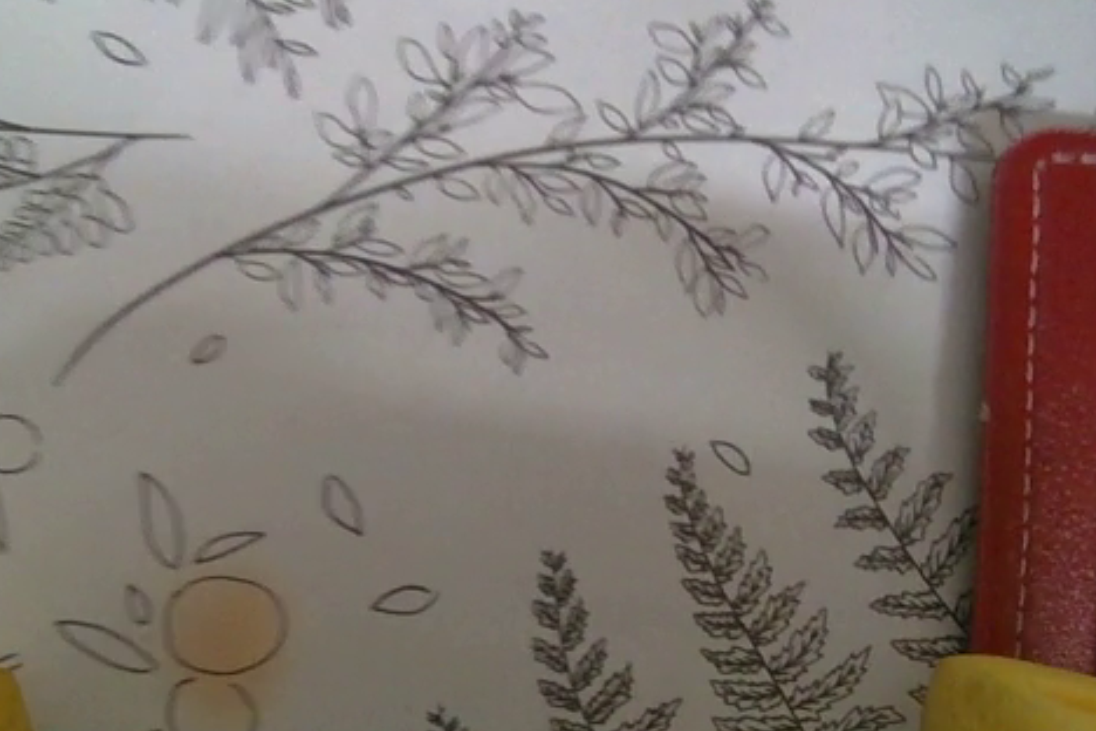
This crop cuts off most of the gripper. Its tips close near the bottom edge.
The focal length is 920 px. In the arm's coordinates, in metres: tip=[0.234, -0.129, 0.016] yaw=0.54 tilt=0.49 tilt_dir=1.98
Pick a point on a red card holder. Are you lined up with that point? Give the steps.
Red card holder: pixel (1064, 181)
Where the gripper would land: (473, 685)
Gap right in the image ≈ 0.064 m
Gap up in the image ≈ 0.054 m
Image right, in the arm's axes = (cos(yaw), sin(yaw)) = (cos(0.54), sin(0.54)) = (0.858, 0.514)
Image up, in the arm's axes = (-sin(yaw), cos(yaw)) = (-0.514, 0.858)
Move = gap right × image right + gap up × image up = 0.064 × (0.858, 0.514) + 0.054 × (-0.514, 0.858) = (0.027, 0.079) m
New position = tip + move = (0.234, -0.129) + (0.027, 0.079) = (0.261, -0.050) m
Length of the move = √(0.027² + 0.079²) = 0.083 m
Lined up (within 0.02 m)? 0.083 ≥ 0.02, so no
